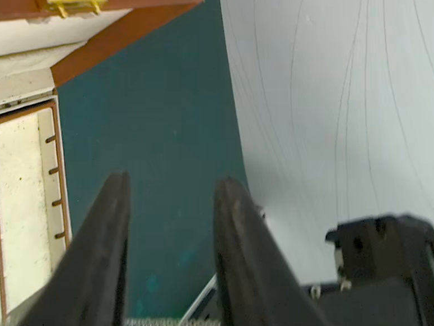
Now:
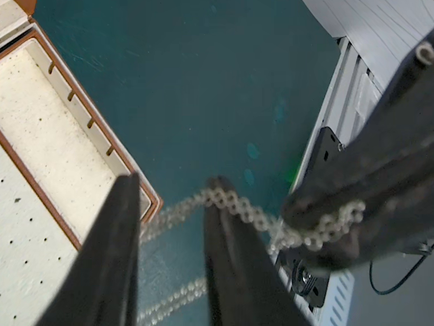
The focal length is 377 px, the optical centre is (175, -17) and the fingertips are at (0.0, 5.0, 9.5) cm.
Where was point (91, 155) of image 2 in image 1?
[41, 230]
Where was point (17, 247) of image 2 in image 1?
out of view
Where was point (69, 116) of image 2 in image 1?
[41, 186]
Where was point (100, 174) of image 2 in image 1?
[40, 251]
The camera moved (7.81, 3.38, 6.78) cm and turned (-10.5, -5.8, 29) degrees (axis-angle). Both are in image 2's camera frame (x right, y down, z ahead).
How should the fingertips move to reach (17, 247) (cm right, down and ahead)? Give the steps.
In image 1: out of view, so can't triangulate
Depth: about 22.2 cm
Right of the camera: about -9.3 cm
Down from the camera: about 14.6 cm
Offset = (right, down, depth) - fingertips = (-9.3, 14.6, 22.2) - (0.0, 5.0, 9.5) = (-9.3, 9.6, 12.7) cm
Is that point where the fingertips would close? no
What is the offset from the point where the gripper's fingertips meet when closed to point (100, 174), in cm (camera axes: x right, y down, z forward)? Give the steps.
In image 1: (40, 251)
Lens distortion: small, but non-square pixels can throw off triangulation
Depth: about 28.5 cm
Right of the camera: about -5.6 cm
Down from the camera: about 13.5 cm
Offset = (right, down, depth) - fingertips = (-5.6, 13.5, 28.5) - (0.0, 5.0, 9.5) = (-5.6, 8.5, 19.0) cm
Is that point where the fingertips would close? no
